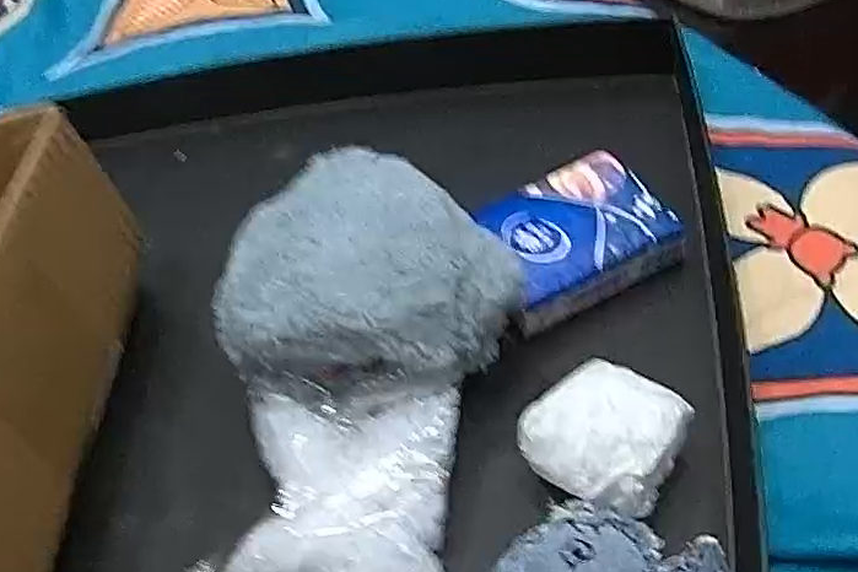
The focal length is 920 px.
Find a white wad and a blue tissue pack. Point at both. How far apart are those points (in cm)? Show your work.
White wad: pixel (605, 432), depth ≈ 25.9 cm
Blue tissue pack: pixel (587, 236), depth ≈ 30.8 cm
Offset in the image plane ≈ 6.8 cm
Depth offset = 30.8 - 25.9 = 4.9 cm
Total distance = sqrt(offset in the image plane^2 + depth offset^2) = sqrt(6.8^2 + 4.9^2) = 8.4 cm
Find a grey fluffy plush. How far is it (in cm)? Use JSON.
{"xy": [360, 279], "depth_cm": 27.2}
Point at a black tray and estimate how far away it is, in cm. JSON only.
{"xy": [710, 340], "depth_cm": 29.6}
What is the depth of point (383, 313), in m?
0.271
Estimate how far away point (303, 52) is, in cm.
40.4
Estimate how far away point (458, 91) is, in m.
0.402
